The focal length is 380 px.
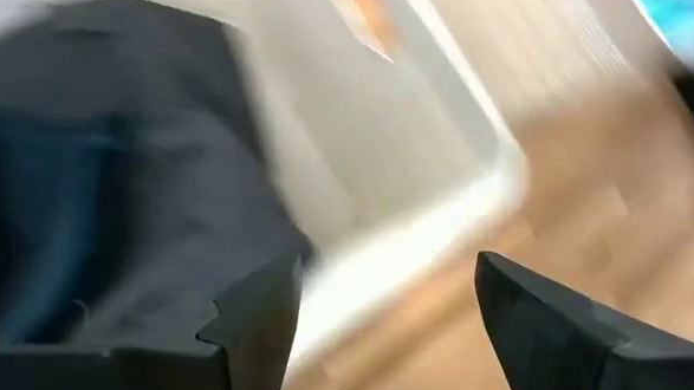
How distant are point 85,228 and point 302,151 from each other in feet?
0.670

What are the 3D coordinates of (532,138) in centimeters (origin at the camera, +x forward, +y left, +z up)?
(46.9, -23.1, 7.0)

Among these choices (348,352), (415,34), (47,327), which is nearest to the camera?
(47,327)

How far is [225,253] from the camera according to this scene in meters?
0.242

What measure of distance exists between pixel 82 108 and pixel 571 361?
0.299 m

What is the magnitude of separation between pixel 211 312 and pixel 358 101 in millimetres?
377

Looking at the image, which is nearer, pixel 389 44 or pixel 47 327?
pixel 47 327

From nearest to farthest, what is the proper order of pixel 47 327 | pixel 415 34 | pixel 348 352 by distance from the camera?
pixel 47 327 → pixel 348 352 → pixel 415 34

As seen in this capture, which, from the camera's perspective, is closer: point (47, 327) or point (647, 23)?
point (47, 327)

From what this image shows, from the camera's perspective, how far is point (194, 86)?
0.923ft

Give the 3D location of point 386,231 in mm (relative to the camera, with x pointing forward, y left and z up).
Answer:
(401, -41, -38)

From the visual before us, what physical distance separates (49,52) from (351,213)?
10.62 inches

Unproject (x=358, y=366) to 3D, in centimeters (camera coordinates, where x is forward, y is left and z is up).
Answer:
(36.8, -1.2, -16.8)

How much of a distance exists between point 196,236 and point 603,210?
1.571ft

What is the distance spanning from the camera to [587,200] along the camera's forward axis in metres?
0.470

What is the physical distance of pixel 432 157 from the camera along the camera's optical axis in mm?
431

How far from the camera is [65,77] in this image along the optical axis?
260 mm

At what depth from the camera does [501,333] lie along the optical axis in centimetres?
9.0

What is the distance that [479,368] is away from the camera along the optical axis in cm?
39.5

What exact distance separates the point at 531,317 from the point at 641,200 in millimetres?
543

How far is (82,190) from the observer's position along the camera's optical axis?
246 mm

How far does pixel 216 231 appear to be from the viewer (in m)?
0.246

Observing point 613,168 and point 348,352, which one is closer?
point 348,352
